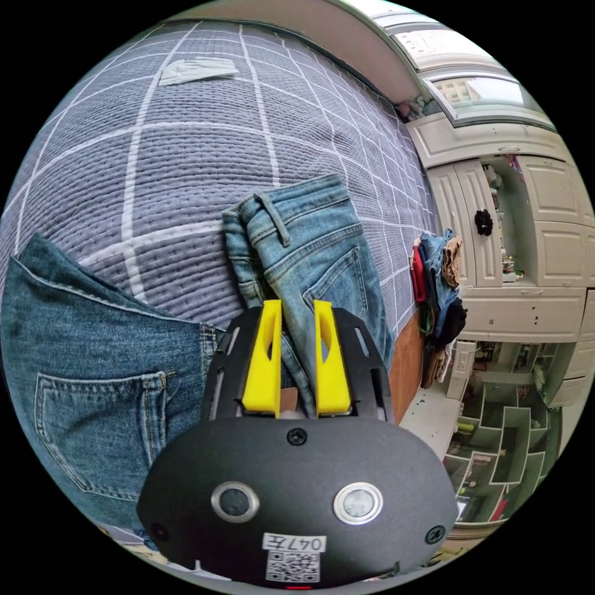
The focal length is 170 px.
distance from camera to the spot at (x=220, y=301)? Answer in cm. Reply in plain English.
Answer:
The spot at (x=220, y=301) has a depth from the camera of 24.1 cm.
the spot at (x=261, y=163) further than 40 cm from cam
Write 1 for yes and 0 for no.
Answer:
0
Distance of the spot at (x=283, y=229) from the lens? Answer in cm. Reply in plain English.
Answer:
Looking through the camera, the spot at (x=283, y=229) is about 24.6 cm away.
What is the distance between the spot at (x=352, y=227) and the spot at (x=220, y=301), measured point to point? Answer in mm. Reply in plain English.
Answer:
The straight-line distance between the spot at (x=352, y=227) and the spot at (x=220, y=301) is 308 mm.
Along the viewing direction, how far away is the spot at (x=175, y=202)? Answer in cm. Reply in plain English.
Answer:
The spot at (x=175, y=202) appears at a camera distance of 18.4 cm.
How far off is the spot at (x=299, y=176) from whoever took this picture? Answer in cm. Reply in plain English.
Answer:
In camera coordinates, the spot at (x=299, y=176) has a depth of 32.9 cm.
